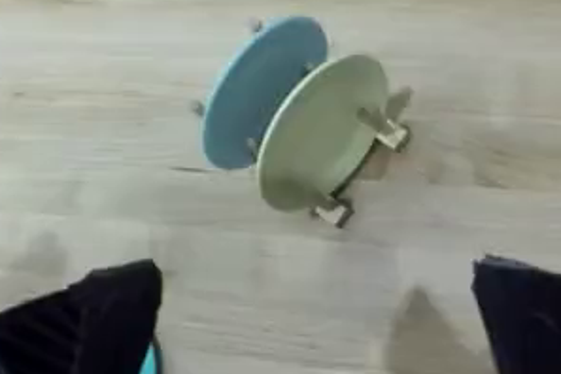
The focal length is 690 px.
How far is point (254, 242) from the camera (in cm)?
51.2
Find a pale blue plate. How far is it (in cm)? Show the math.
Location: (286, 50)
Edges: (209, 159), (307, 18)
Size in the image = √((307 − 209)² + (159 − 18)²) = 172 px
Real size ≈ 10.6 cm
Distance from the camera = focal length × real size ÷ size in the image = 690 × 10.6 ÷ 172 = 42.5 cm
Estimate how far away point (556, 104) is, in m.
0.473
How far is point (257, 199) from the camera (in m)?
0.517
